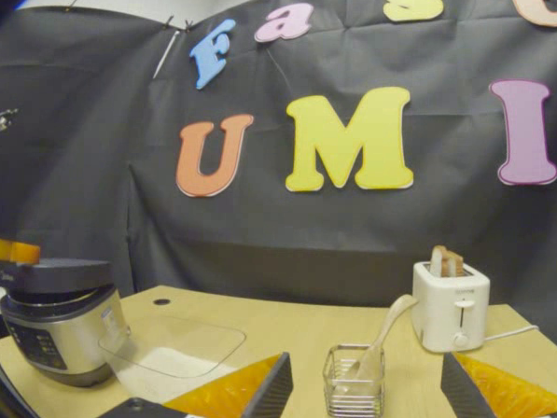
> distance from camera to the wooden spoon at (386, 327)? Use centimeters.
33.6 cm
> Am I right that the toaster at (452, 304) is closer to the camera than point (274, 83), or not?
yes
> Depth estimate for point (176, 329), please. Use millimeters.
634 mm
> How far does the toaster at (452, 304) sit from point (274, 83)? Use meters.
0.886 m
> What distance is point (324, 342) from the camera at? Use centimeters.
54.2 cm
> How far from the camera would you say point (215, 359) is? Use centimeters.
48.5 cm
